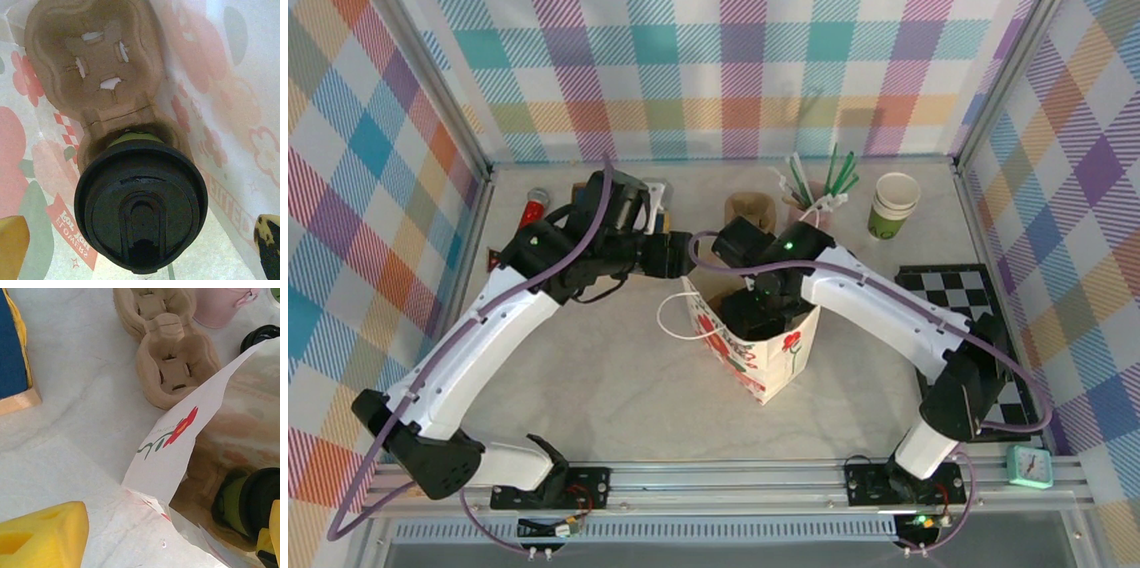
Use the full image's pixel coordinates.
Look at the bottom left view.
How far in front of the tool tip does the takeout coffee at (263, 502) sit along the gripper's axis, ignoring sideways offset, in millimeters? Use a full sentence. Only counting the approach direction, the takeout coffee at (263, 502) is forward of the fingertip plane by 148 millimeters.
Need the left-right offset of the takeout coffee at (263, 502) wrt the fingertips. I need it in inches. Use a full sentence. Lining my fingers up with the takeout coffee at (263, 502) takes a sideways move of 3.6 inches to the right.
